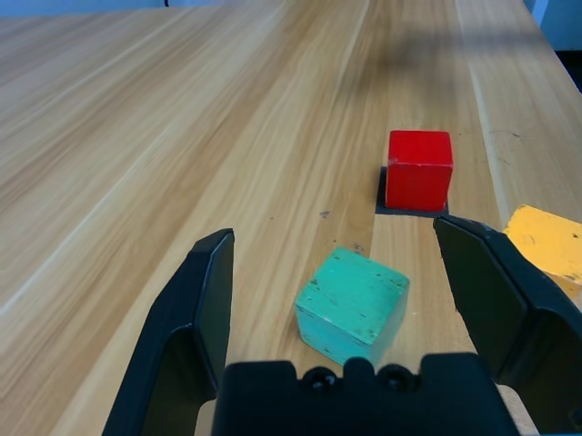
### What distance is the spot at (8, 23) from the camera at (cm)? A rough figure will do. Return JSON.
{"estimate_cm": 81}

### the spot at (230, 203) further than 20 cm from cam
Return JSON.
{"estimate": true}

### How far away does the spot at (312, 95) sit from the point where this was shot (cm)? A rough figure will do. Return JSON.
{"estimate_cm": 39}

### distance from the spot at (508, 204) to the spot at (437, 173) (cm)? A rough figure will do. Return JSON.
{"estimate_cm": 6}

